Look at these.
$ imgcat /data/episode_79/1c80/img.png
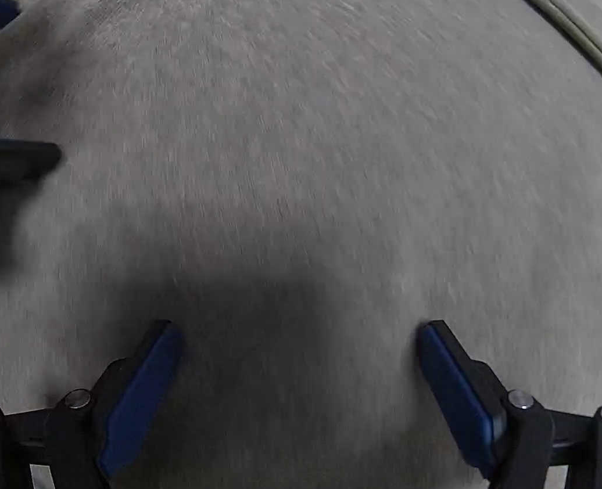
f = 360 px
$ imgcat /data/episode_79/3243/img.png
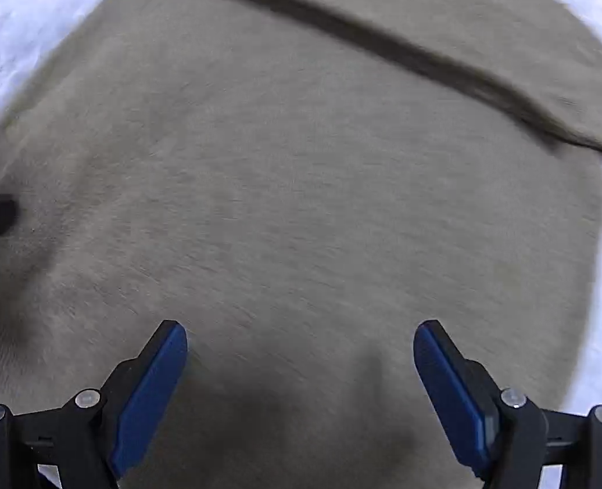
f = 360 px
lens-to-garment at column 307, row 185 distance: 163 mm
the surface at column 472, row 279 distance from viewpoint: 156 mm
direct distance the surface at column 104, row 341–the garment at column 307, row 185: 119 mm
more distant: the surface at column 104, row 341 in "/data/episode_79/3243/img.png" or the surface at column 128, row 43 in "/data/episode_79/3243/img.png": The surface at column 128, row 43 in "/data/episode_79/3243/img.png"
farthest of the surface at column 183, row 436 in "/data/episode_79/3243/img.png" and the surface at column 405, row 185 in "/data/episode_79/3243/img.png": The surface at column 405, row 185 in "/data/episode_79/3243/img.png"
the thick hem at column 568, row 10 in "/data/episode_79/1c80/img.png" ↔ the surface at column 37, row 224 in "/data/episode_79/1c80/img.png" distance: 300 mm
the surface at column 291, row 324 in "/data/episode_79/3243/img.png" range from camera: 148 mm
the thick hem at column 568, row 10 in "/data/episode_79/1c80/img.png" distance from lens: 133 mm
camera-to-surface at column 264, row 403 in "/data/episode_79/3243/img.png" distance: 140 mm
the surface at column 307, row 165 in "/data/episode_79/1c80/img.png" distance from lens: 124 mm
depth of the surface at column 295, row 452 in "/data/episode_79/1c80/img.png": 120 mm
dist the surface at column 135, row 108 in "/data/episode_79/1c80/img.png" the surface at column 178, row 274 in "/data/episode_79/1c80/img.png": 66 mm
